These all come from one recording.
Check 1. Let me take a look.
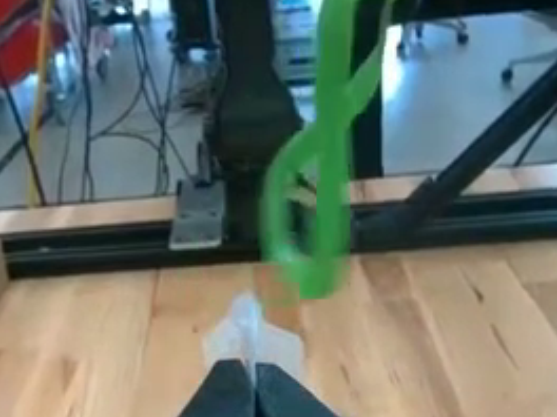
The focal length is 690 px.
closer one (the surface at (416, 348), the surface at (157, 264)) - The surface at (416, 348).
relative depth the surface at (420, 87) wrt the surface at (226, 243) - 122.7 in.
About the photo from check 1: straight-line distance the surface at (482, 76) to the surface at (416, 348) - 141.4 in.
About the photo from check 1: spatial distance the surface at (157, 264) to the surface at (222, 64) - 7.9 in.
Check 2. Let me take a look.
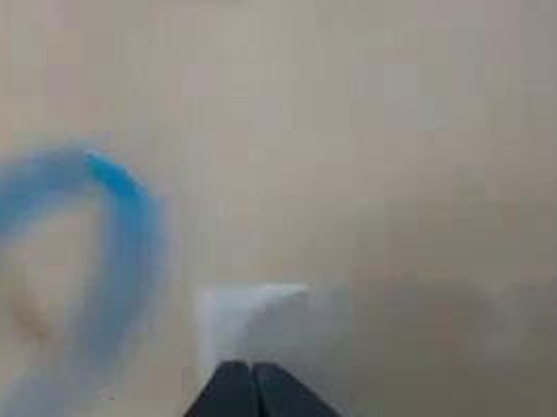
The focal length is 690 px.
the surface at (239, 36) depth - 4.7 in.
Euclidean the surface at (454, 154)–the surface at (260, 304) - 1.5 in.
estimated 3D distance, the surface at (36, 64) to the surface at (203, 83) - 1.3 in.
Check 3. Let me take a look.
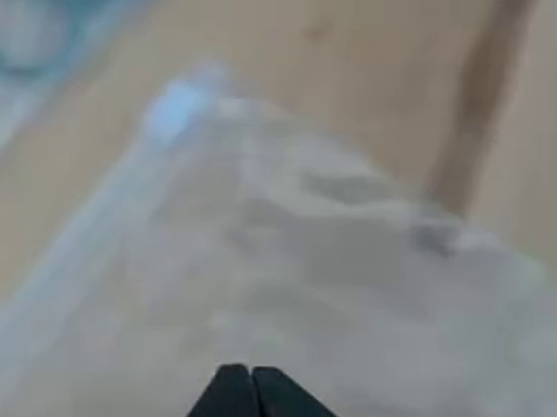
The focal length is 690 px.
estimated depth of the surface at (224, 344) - 5.7 in.
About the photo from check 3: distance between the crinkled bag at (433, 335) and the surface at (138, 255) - 2.6 in.
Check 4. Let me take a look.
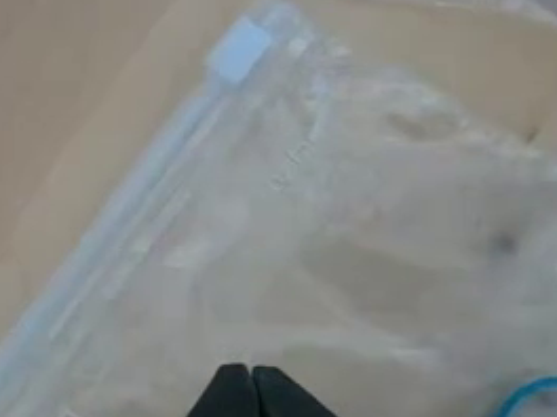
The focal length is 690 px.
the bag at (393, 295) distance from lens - 5.7 in.
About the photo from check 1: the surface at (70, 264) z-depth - 25.7 in.
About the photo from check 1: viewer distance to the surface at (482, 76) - 153.0 in.
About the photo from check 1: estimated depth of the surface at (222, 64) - 22.7 in.
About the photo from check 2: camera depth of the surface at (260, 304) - 4.5 in.
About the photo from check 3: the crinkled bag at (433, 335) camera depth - 6.0 in.
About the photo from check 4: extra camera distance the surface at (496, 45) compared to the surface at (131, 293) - 1.0 in.
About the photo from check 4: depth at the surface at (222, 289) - 5.7 in.
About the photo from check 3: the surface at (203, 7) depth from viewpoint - 7.0 in.
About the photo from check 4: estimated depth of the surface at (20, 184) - 5.9 in.
